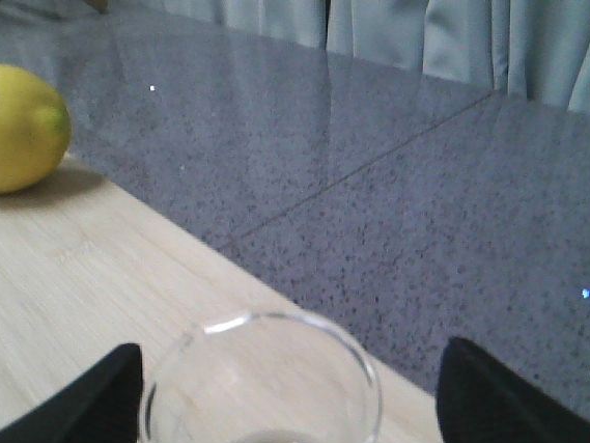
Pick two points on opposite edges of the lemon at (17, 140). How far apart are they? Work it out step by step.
Real span ~ 6.2 cm
Edge pixels: (17, 67), (17, 189)
Span in the image = 189 - 67 = 122 px
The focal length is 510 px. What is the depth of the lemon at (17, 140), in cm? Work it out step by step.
Depth = focal length * real span / span in the image = 510 * 6.2 / 122 = 25.9 cm
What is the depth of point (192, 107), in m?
0.446
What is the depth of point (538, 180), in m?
0.323
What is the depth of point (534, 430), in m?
0.077
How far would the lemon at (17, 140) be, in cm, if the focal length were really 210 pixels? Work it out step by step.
Depth = focal length * real span / span in the image = 210 * 6.2 / 122 = 10.7 cm
